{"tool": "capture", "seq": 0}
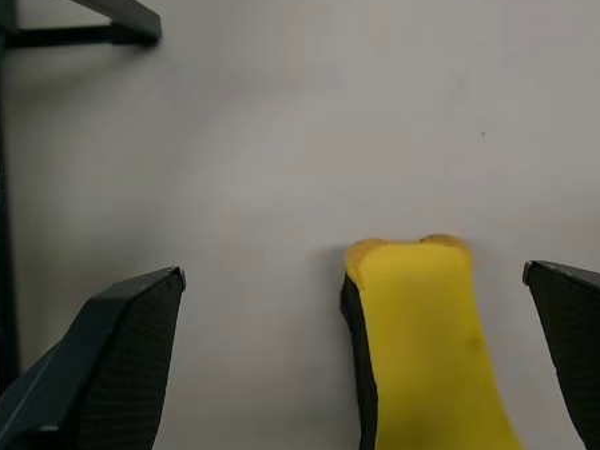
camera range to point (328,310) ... 16.9 cm
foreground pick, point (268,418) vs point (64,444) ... point (64,444)
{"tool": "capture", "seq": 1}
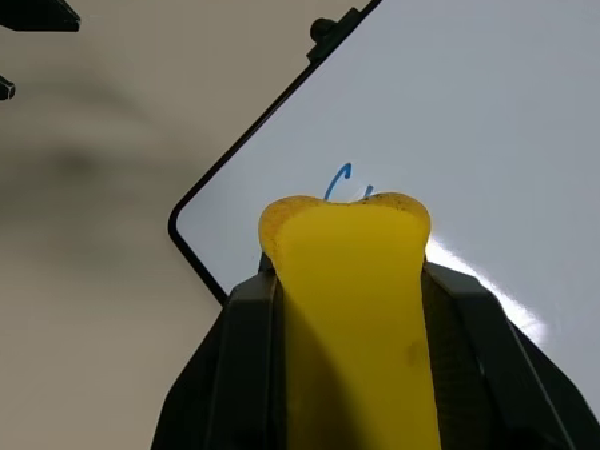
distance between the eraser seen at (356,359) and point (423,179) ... 12.7 cm
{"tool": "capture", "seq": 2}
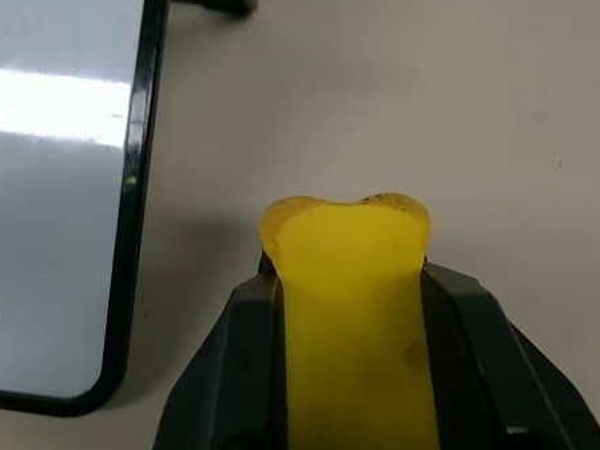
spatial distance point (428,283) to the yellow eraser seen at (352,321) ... 1.4 cm
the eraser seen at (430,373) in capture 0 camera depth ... 14.6 cm
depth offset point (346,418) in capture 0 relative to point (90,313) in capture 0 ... 8.0 cm
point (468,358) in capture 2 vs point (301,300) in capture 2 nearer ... point (468,358) in capture 2
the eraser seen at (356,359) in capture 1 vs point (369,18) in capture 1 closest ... the eraser seen at (356,359) in capture 1
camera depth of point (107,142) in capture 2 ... 10.4 cm
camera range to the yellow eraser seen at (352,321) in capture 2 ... 8.9 cm
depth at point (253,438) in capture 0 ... 14.6 cm
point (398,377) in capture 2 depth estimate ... 8.5 cm
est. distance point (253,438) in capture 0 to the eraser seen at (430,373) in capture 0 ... 5.3 cm
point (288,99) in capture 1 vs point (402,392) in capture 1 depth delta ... 16.2 cm
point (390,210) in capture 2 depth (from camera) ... 10.1 cm
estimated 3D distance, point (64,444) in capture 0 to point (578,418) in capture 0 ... 7.6 cm
